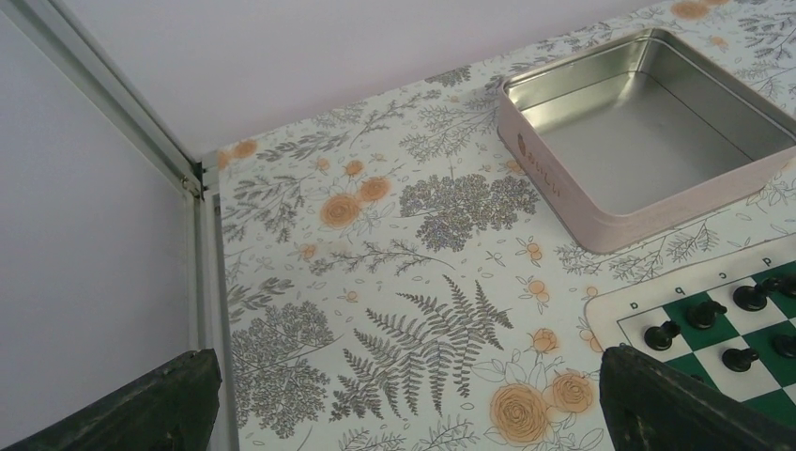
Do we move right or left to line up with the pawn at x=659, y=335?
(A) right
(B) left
(A)

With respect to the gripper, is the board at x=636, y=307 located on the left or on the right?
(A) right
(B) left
(A)

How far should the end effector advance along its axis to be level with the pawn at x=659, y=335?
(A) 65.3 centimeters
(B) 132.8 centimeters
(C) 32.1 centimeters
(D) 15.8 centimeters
(D)

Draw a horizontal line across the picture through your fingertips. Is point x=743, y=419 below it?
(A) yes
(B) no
(A)

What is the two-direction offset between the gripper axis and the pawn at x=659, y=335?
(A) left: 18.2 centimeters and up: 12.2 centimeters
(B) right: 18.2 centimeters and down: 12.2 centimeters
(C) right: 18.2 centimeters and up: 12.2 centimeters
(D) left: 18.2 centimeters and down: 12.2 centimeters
(B)

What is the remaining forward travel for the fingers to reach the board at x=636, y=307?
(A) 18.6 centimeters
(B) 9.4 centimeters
(A)

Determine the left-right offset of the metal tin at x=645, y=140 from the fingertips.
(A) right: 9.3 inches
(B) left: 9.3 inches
(A)

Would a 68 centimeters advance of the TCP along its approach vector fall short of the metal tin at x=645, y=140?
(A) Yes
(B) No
(B)

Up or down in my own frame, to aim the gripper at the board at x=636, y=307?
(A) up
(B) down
(B)

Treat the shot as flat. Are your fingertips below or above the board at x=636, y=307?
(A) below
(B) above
(A)

